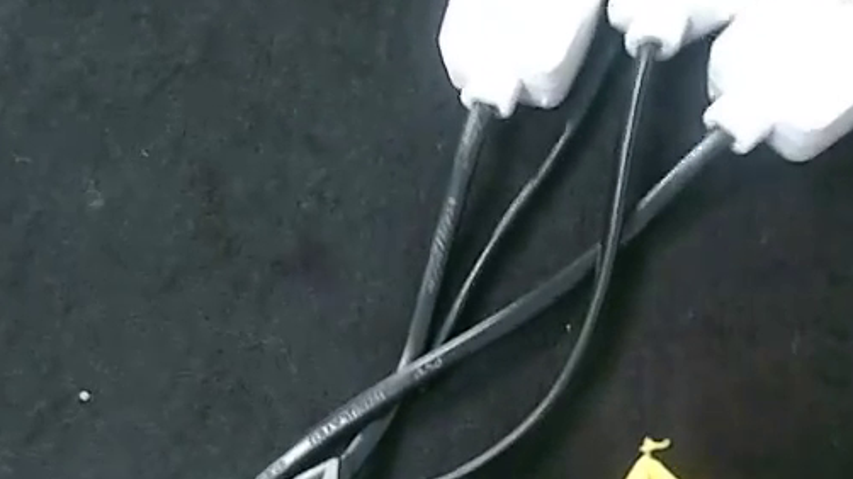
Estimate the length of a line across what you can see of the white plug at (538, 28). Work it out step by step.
Physical size: about 3.1 cm
Edge pixels: (449, 3), (590, 43)
Size in pixels = sqrt((590 - 449)^2 + (43 - 3)^2) = 147 px
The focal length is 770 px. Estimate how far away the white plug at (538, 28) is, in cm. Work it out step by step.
Depth = focal length * physical size / size in pixels = 770 * 3.1 / 147 = 16.2 cm
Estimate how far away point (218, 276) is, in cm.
18.6
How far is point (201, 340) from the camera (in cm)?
18.3
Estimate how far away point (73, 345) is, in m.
0.192
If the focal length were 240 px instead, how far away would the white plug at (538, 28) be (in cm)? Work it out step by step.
Depth = focal length * physical size / size in pixels = 240 * 3.1 / 147 = 5.1 cm
